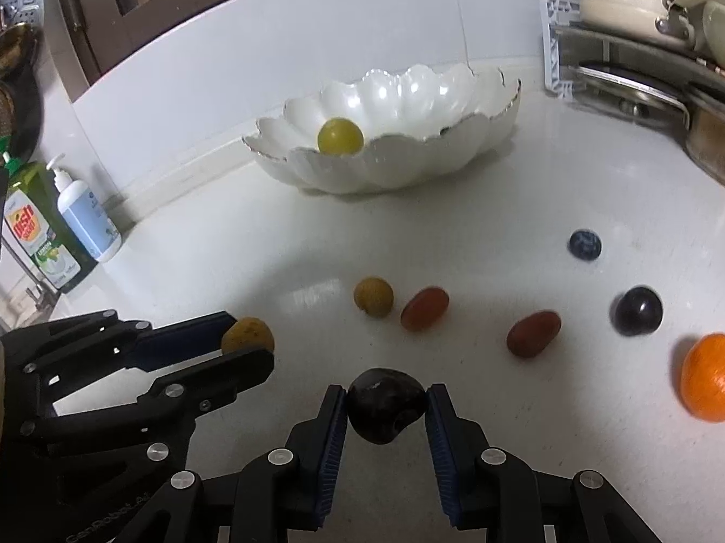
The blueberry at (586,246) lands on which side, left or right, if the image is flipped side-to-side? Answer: left
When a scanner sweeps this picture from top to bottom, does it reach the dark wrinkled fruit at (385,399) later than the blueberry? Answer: yes
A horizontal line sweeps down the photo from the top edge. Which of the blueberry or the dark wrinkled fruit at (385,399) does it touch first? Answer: the blueberry
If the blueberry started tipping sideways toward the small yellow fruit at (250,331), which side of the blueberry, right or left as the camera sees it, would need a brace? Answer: left
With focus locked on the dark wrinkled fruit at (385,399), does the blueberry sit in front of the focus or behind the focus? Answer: behind the focus
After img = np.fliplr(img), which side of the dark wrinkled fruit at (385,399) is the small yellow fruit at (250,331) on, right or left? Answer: right
